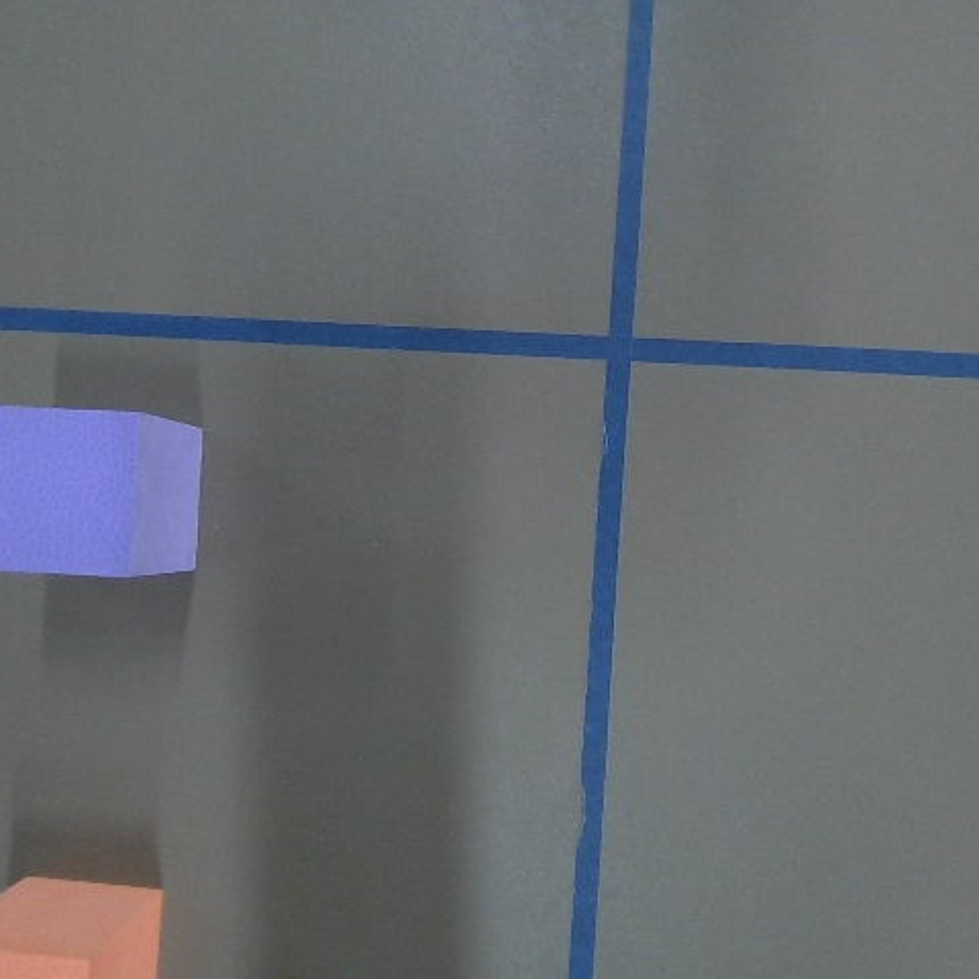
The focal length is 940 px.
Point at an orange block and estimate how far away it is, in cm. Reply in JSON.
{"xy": [45, 929], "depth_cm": 35.8}
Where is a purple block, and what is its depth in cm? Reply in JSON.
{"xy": [82, 490], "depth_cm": 34.3}
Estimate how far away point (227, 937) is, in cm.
39.9
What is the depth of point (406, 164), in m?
0.40
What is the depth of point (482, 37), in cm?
40.1
